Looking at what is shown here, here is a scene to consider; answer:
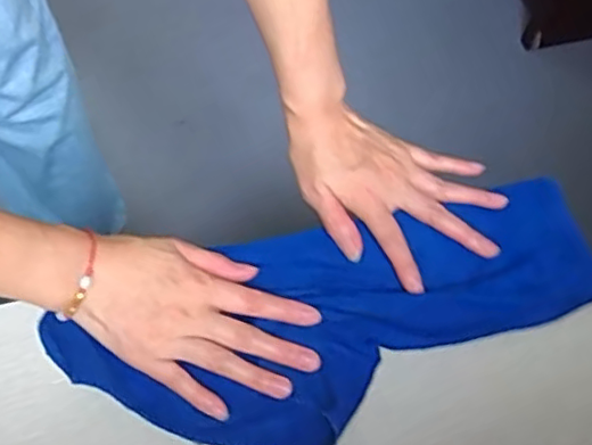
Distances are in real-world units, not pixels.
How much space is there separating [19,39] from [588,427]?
1.823 ft

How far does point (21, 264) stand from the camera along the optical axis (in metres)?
0.409

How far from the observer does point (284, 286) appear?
493mm

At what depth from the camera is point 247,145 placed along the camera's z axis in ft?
4.270

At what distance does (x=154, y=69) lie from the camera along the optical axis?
4.297 feet

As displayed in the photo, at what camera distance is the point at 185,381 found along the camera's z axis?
448 millimetres

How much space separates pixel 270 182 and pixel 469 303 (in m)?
0.824

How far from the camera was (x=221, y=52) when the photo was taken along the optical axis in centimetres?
133.5

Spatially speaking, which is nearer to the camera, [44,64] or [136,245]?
[136,245]

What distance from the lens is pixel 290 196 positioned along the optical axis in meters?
1.275

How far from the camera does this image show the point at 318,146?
52.6cm

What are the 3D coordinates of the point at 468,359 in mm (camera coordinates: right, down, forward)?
(123, 97, 481)

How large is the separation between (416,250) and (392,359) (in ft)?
0.282

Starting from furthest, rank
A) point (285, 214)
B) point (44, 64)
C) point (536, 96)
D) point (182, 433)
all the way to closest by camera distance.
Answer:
point (536, 96) > point (285, 214) > point (44, 64) > point (182, 433)

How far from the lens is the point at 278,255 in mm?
507

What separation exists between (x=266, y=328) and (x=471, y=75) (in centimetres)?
127.9

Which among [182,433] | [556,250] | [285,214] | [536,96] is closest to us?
[182,433]

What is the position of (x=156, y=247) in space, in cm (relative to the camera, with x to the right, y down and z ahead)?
(-9.7, 1.7, 46.8)

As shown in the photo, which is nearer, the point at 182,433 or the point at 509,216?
the point at 182,433

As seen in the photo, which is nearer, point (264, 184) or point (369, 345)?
point (369, 345)

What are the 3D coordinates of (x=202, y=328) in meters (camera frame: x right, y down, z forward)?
(-0.063, 0.072, 0.454)

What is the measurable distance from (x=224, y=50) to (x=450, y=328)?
0.984 metres

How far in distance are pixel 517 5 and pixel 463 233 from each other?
1.157 metres
